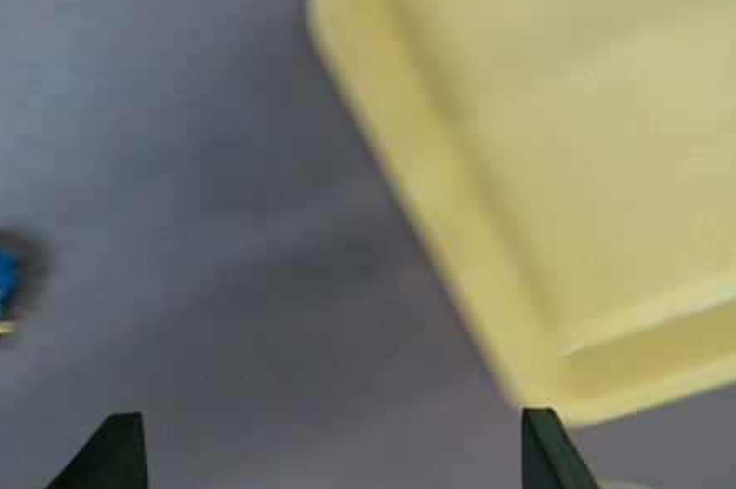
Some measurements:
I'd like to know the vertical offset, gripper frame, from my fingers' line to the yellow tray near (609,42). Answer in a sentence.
You need 4.3 in up.
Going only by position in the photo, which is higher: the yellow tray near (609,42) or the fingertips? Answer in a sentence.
In the photo, the yellow tray near (609,42) appears higher than the fingertips.
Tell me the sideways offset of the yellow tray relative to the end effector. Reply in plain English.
4.3 in to the right to line up with the yellow tray.
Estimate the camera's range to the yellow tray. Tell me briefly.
About 10.6 in from the camera.
